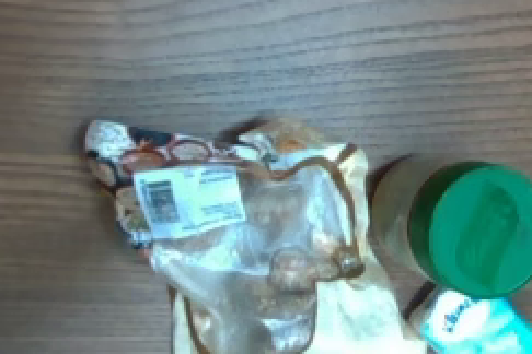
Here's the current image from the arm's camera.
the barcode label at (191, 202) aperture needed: 48 mm
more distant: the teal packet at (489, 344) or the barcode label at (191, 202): the teal packet
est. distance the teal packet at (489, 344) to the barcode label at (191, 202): 191 mm
